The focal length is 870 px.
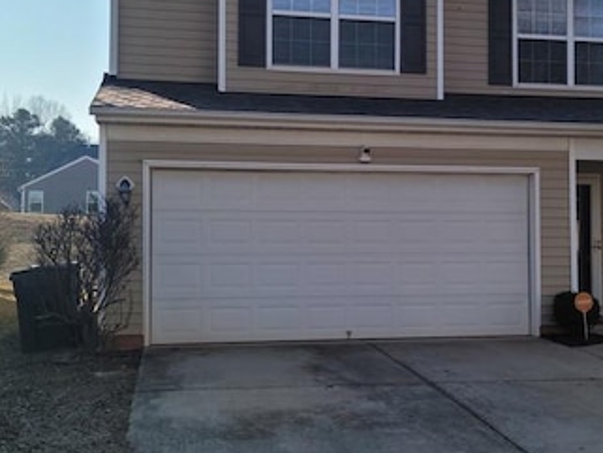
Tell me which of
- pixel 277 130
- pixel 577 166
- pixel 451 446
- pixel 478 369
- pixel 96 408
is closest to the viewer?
pixel 451 446

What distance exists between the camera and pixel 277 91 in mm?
12014

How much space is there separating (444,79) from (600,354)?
4.76 metres

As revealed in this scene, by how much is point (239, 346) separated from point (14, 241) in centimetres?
1994

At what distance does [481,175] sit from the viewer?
1166cm

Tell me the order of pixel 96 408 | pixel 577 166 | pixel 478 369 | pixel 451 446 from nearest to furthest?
pixel 451 446
pixel 96 408
pixel 478 369
pixel 577 166

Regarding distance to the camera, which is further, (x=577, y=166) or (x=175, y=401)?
(x=577, y=166)

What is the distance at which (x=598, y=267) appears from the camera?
45.1 feet

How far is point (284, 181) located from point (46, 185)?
153 ft

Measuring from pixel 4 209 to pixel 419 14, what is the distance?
78.8ft

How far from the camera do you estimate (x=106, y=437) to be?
6.81m

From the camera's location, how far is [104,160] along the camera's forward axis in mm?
10640

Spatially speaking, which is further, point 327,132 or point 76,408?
point 327,132

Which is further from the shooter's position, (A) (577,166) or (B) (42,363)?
(A) (577,166)

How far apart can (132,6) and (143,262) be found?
12.6 feet

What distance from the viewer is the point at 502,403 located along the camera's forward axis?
7749 millimetres

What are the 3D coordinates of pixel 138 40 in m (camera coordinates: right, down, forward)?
(-2.26, -2.60, 12.31)

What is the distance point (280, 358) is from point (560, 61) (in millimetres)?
6733

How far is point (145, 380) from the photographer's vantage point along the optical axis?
881cm

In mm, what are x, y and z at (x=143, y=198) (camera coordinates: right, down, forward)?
(-1892, -351, 10771)

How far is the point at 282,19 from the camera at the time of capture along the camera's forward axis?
477 inches

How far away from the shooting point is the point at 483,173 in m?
11.6

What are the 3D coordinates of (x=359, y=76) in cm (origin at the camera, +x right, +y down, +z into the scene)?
(83, -213, 1220)
